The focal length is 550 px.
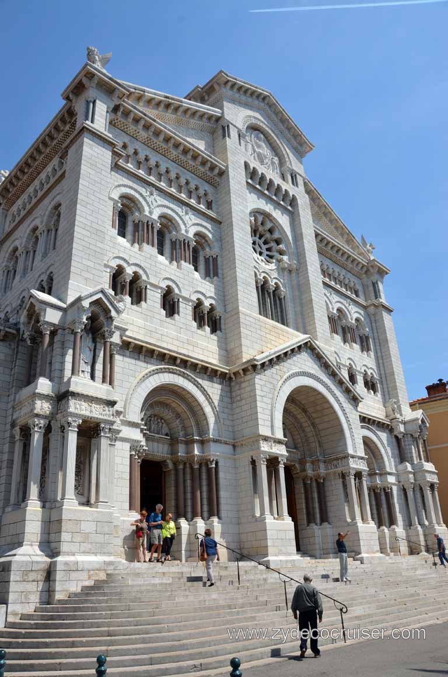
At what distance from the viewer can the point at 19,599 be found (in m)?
14.3

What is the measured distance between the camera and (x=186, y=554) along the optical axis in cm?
2091

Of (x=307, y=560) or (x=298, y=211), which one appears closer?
(x=307, y=560)

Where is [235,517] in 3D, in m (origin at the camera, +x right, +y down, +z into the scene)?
(0.47, 7.37, 22.58)

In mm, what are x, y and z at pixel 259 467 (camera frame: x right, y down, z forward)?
(1455, 5304, 22656)

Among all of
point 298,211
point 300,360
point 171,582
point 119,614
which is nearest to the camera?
point 119,614

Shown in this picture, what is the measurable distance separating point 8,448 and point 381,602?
13176 mm

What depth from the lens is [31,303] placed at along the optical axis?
18.8m

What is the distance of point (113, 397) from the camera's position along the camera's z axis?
18.3m

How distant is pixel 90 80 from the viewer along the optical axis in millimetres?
23625

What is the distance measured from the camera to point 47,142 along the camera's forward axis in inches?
1038

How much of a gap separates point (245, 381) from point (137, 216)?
9.07 metres

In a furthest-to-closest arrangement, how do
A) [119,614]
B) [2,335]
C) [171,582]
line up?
1. [2,335]
2. [171,582]
3. [119,614]

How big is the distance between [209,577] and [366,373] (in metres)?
23.8

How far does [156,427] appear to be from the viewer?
22750 millimetres

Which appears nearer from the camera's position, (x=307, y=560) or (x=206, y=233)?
(x=307, y=560)

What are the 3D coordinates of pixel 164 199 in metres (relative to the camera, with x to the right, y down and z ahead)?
(-2.92, -6.80, 26.84)

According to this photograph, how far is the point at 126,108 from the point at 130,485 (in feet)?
57.1

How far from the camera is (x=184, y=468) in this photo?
22766 mm

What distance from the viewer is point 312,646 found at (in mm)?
11672

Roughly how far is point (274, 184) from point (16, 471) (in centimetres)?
2373

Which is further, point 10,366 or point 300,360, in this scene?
point 300,360

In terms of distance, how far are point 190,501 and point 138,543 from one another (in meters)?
4.07
